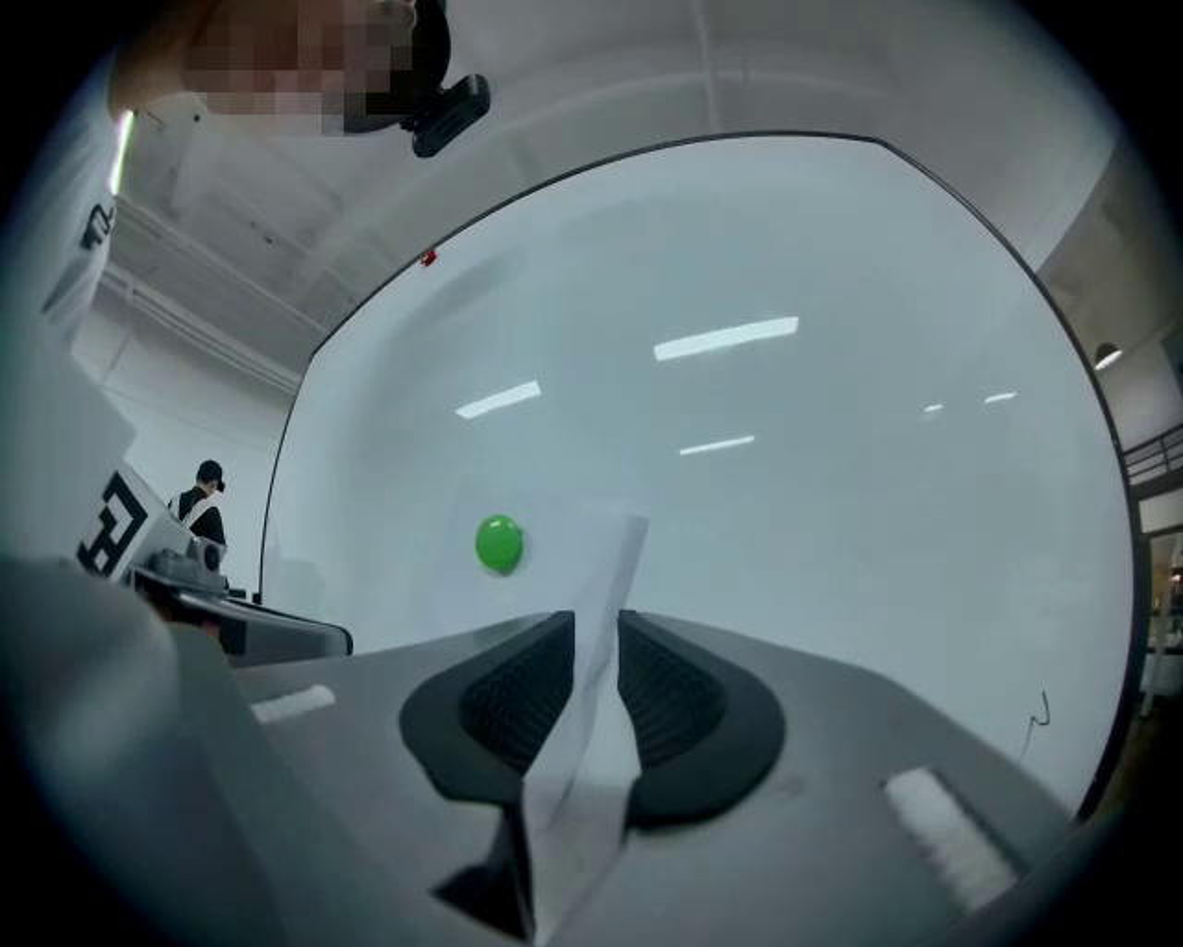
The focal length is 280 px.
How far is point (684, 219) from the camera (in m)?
0.174
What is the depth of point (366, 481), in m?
0.223
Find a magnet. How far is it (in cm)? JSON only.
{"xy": [494, 544], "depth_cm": 14.3}
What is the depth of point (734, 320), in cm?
13.9
